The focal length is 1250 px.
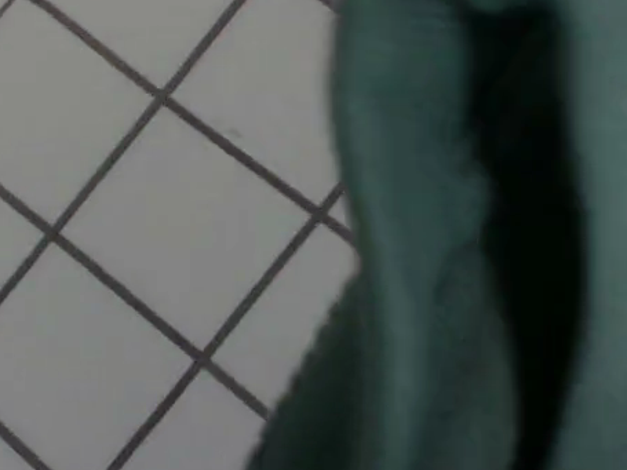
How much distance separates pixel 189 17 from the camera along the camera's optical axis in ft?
0.951

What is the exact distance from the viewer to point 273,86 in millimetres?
280

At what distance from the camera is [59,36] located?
297 millimetres

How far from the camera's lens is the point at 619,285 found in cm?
21.7

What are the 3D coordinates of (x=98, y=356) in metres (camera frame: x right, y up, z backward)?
(-0.047, -0.027, -0.271)

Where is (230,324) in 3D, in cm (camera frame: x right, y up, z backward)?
(-1.8, -1.9, -26.5)

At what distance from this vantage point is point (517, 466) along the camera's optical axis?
215 mm

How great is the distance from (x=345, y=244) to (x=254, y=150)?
1.21 inches

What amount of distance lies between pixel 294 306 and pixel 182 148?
1.83 inches

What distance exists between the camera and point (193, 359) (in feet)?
0.869

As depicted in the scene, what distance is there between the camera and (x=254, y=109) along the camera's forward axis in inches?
11.01

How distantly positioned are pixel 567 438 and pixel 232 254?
0.286ft

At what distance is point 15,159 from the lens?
0.952 feet

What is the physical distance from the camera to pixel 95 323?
0.897 feet

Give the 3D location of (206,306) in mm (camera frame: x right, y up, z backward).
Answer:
(-23, -15, -268)
